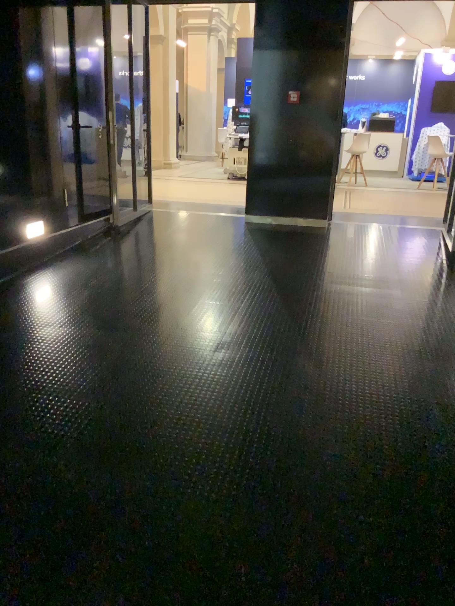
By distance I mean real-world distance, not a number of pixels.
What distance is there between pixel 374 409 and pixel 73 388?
1576 millimetres

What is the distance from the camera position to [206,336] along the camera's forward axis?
329cm

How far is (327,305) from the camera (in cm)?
377

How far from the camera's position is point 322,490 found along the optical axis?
2.04 m

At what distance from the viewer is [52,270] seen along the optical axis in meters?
4.40

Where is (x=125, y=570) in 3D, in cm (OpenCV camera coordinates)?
(-33, 90, 166)

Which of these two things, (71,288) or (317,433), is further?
(71,288)

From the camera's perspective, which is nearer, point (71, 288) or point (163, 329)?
point (163, 329)

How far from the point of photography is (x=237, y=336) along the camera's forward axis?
3.30m

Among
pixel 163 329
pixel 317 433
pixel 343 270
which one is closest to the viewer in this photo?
pixel 317 433

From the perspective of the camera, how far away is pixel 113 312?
3604 millimetres

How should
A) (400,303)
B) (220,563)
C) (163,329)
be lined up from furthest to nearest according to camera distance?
(400,303), (163,329), (220,563)

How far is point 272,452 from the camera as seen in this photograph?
7.40 feet

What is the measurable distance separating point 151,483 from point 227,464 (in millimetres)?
334

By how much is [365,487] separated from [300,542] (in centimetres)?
41

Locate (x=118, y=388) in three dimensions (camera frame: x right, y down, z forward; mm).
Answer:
(-578, 492, 2703)

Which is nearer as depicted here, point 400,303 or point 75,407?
point 75,407

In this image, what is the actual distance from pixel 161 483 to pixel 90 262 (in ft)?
9.54

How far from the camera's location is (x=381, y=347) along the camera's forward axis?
3.17 meters

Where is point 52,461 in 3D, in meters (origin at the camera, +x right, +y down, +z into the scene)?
(-0.74, 0.70, 2.14)

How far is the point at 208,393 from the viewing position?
106 inches

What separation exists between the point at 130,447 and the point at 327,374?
1.20m

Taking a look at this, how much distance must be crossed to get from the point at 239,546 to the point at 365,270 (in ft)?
10.5
